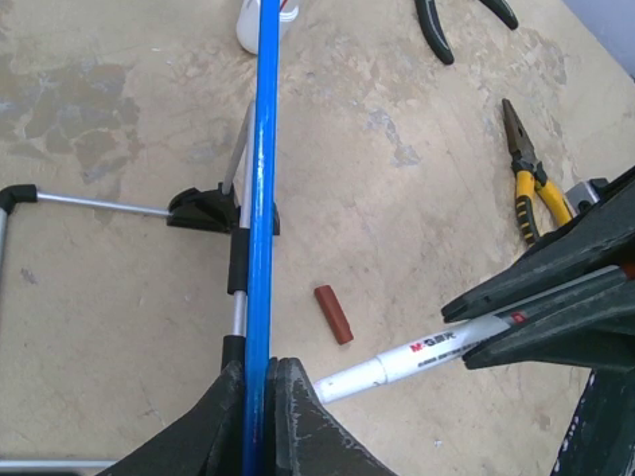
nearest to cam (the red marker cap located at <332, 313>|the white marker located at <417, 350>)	white marker
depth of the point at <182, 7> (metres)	0.43
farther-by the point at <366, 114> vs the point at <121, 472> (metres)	0.41
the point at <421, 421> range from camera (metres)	0.40
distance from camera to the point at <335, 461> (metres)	0.08
